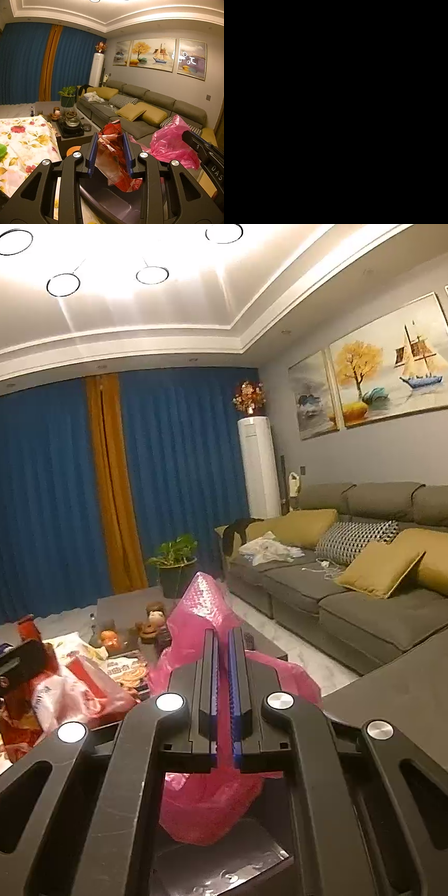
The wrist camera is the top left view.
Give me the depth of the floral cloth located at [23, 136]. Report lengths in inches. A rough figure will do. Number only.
11
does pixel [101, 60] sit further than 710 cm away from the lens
no
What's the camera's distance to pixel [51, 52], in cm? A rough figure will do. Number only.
227
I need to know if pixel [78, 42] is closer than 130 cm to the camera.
no
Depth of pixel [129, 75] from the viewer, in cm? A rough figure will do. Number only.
257
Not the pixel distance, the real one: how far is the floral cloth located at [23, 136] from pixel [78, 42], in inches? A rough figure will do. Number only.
131
